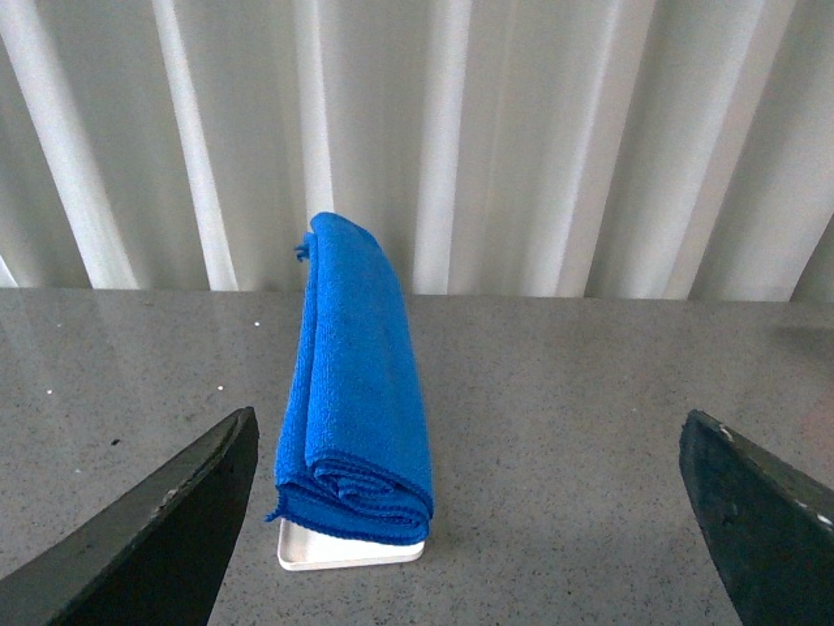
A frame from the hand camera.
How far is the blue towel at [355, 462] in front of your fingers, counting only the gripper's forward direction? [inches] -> In the pointing direction, the distance still to close between the jaws and the blue towel at [355, 462] is 4.3 in.
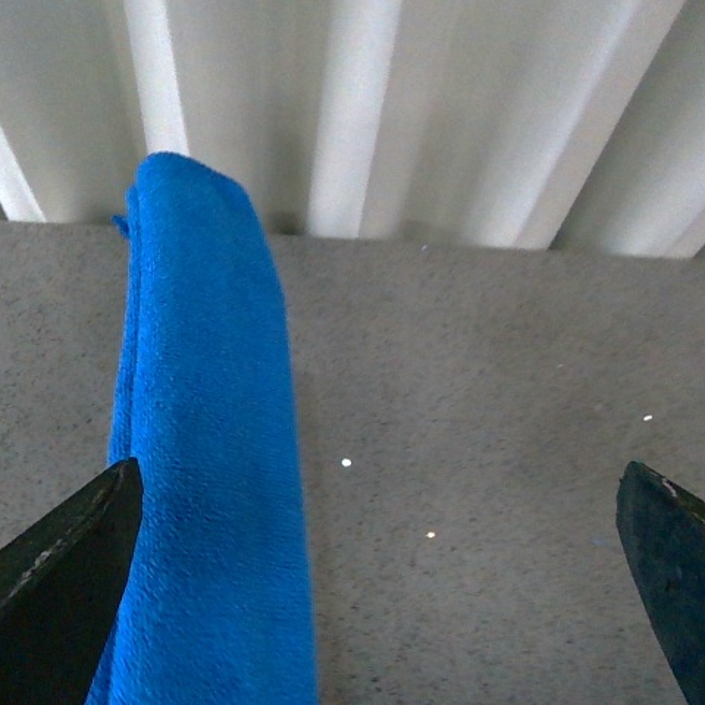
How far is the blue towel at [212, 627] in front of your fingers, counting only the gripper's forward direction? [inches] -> In the pointing direction, the distance still to close between the jaws and the blue towel at [212, 627] is 2.1 in.
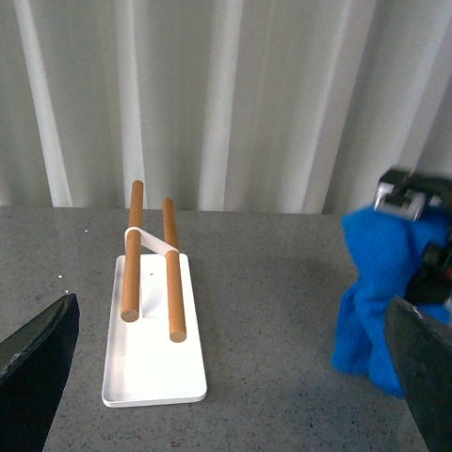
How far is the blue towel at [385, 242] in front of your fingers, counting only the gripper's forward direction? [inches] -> In the pointing direction, the distance still to close between the jaws and the blue towel at [385, 242] is 6.9 in.
